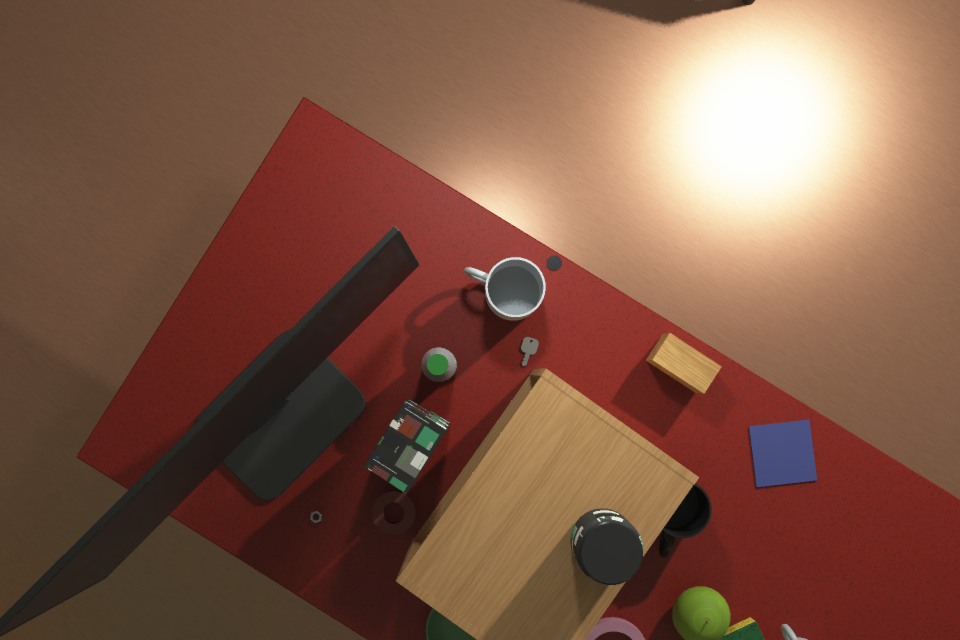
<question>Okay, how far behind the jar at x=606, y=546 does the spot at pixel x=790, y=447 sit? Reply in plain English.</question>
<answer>The spot at pixel x=790, y=447 is farther from the camera than the jar at x=606, y=546 by 1.4 feet.</answer>
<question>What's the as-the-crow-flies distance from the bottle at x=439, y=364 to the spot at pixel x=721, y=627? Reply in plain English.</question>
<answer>The real-world distance between the bottle at x=439, y=364 and the spot at pixel x=721, y=627 is approximately 1.8 feet.</answer>
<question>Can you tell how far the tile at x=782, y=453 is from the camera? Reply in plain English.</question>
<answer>The distance between the camera and the tile at x=782, y=453 comes out to 5.4 feet.</answer>
